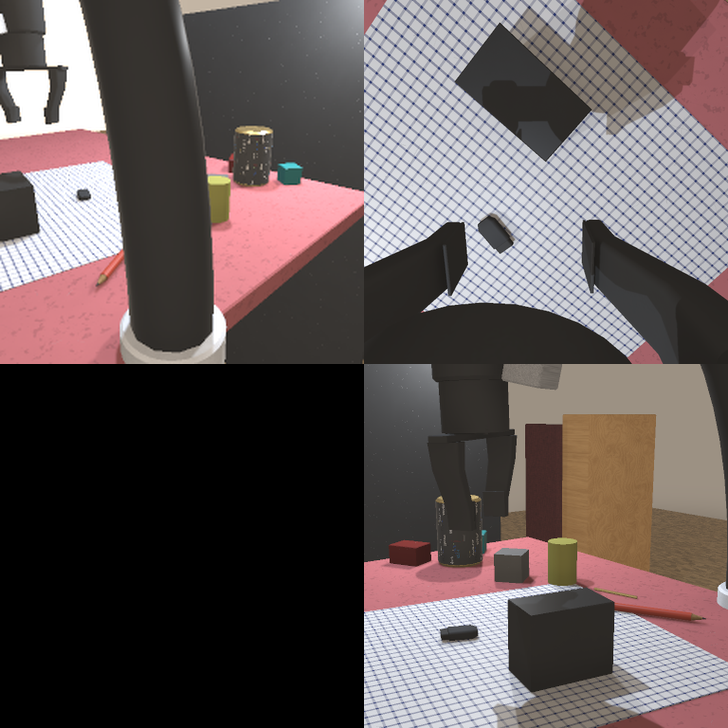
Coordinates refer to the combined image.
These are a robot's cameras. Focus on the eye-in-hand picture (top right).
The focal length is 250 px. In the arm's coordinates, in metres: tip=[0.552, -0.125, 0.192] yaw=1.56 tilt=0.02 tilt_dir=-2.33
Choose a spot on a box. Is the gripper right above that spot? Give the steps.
Box: pixel (522, 93)
Spot straight below the gripper: (536, 183)
Error right in the picture ≈ -0.005 m
Error up in the picture ≈ 0.082 m
Picture right, in the arm's axes = (cos(yaw), sin(yaw)) = (cos(1.56), sin(1.56)) = (0.011, 1.000)
Picture up, in the arm's axes = (-sin(yaw), cos(yaw)) = (-1.000, 0.011)
Move = error right × picture right + error up × picture up = -0.005 × (0.011, 1.000) + 0.082 × (-1.000, 0.011) = (-0.082, -0.004) m
Target = tip + move = (0.552, -0.125) + (-0.082, -0.004) = (0.470, -0.129) m
Length of the move = √((-0.082)² + (-0.004)²) = 0.082 m
Lined up (within 0.02 m)? 0.082 ≥ 0.02, so no
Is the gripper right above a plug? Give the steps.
Plug: pixel (494, 234)
Spot straight below the gripper: (536, 183)
Error right in the picture ≈ -0.043 m
Error up in the picture ≈ -0.051 m
Picture right, in the arm's axes = (cos(yaw), sin(yaw)) = (cos(1.56), sin(1.56)) = (0.011, 1.000)
Picture up, in the arm's axes = (-sin(yaw), cos(yaw)) = (-1.000, 0.011)
Move = error right × picture right + error up × picture up = -0.043 × (0.011, 1.000) + (-0.051) × (-1.000, 0.011) = (0.051, -0.044) m
Target = tip + move = (0.552, -0.125) + (0.051, -0.044) = (0.603, -0.169) m
Length of the move = √(0.051² + (-0.044)²) = 0.067 m
Lined up (within 0.02 m)? 0.067 ≥ 0.02, so no
